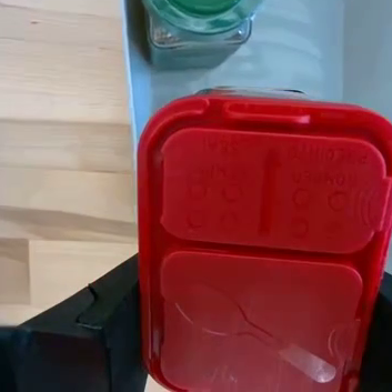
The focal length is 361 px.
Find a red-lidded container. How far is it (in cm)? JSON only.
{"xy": [266, 236], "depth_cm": 6.9}
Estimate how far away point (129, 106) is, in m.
0.224
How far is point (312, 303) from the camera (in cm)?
7.1
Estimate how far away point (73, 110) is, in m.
0.222
